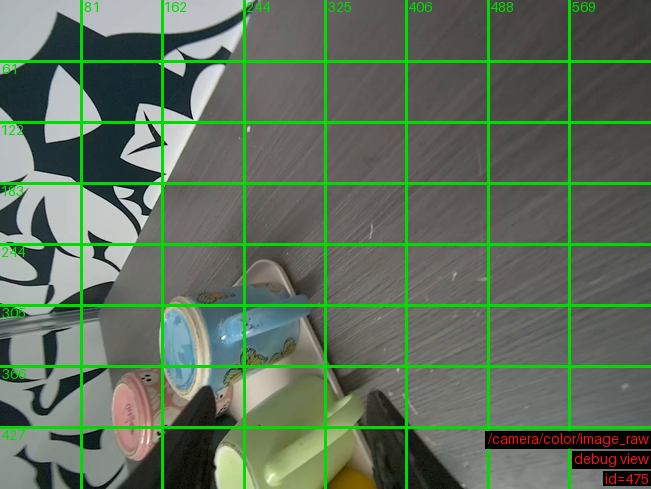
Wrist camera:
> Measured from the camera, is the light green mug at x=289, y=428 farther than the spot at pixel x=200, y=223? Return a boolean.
false
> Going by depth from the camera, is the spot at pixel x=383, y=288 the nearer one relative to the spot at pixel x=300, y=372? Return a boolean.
true
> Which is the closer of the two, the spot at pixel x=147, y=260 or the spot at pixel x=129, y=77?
spot at pixel x=129, y=77
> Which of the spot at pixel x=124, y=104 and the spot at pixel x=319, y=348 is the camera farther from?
spot at pixel x=124, y=104
